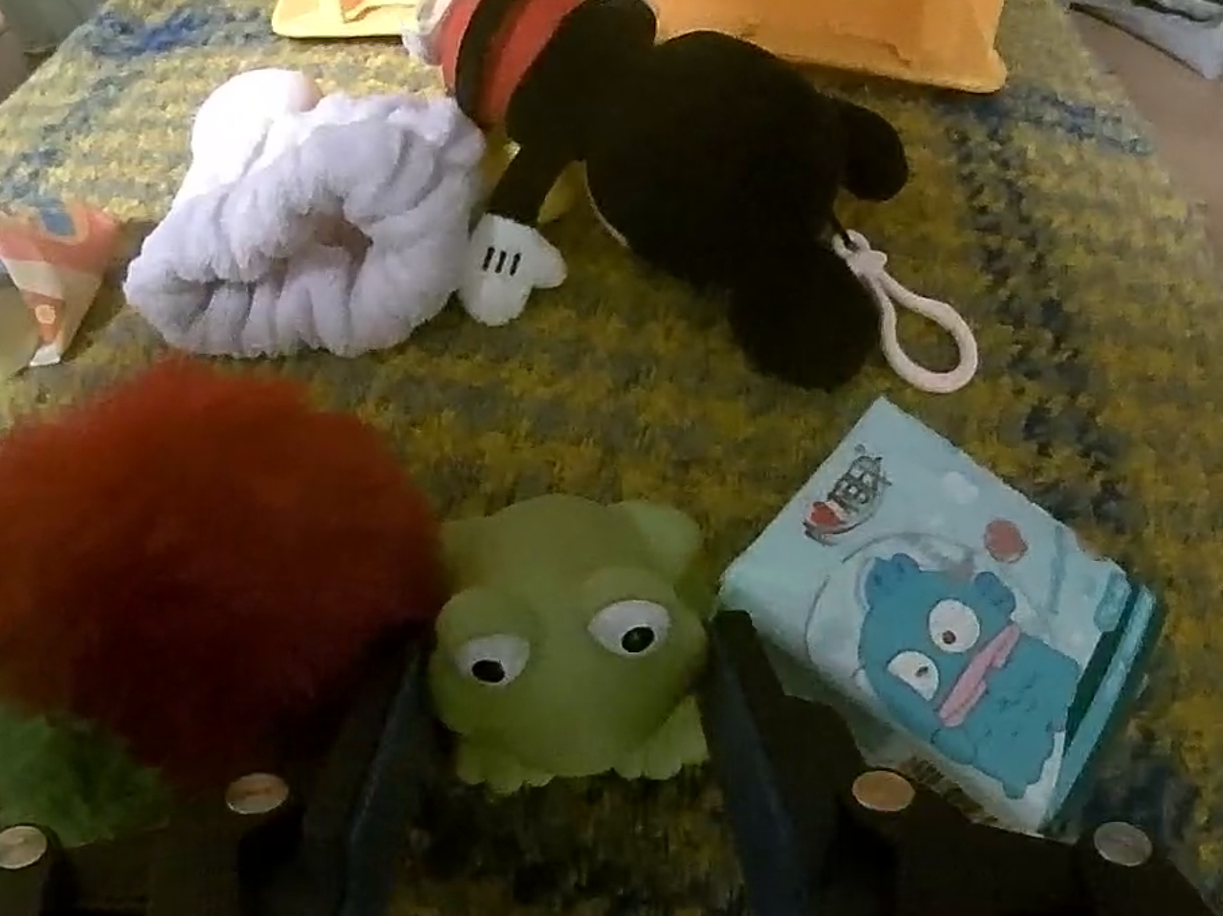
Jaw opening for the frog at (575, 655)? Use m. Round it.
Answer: around 0.04 metres
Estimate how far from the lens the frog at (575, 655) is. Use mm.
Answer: around 104 millimetres
